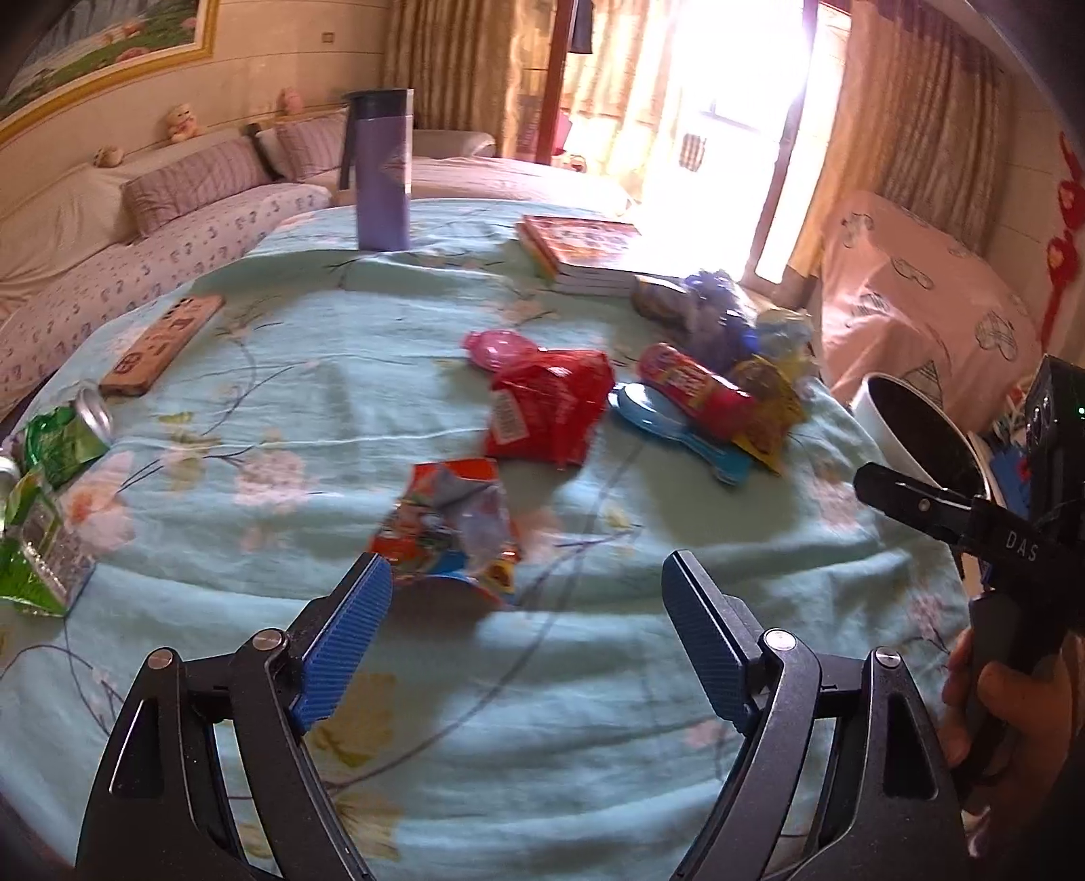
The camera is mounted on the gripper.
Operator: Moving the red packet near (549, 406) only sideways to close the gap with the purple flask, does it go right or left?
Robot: left
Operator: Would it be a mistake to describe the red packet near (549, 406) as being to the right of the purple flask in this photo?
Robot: no
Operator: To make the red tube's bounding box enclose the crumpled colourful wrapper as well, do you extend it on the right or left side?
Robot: left
